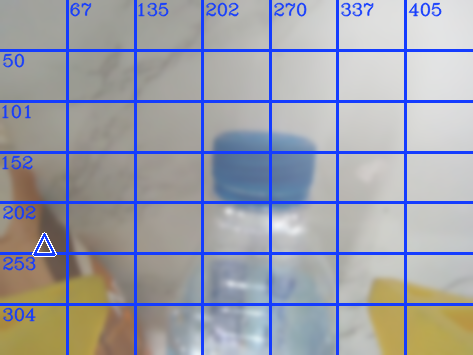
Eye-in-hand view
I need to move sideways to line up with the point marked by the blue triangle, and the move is 7cm to the left.
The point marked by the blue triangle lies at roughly 11cm from the camera.
